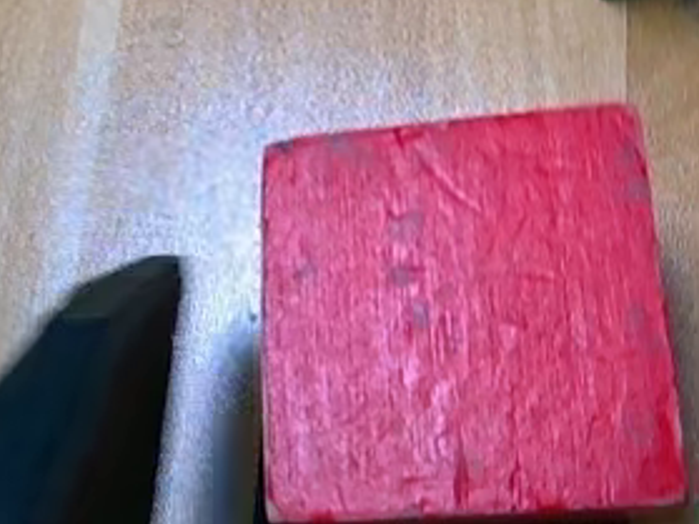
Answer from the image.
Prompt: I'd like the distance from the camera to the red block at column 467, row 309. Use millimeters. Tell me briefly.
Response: The z-distance from the camera to the red block at column 467, row 309 is 100 mm.

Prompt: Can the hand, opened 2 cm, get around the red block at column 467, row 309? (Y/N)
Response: N

